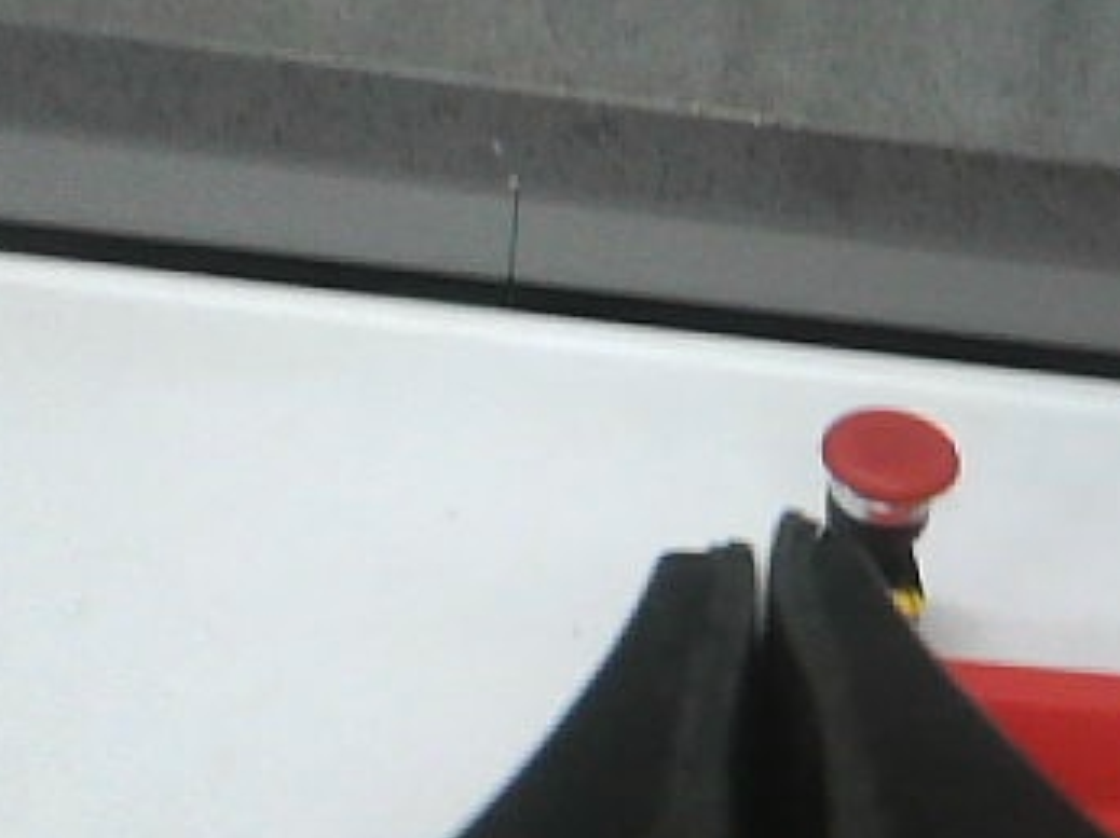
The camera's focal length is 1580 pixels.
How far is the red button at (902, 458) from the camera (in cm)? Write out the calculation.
True size ≈ 3.7 cm
Opposite edges: (822, 443), (956, 469)
Size in pixels = √((956 - 822)² + (469 - 443)²) = 136 px
Depth = focal length × true size / size in pixels = 1580 × 3.7 / 136 = 43.0 cm
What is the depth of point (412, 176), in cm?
57.1
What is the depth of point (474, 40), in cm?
57.7
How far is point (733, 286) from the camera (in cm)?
60.5
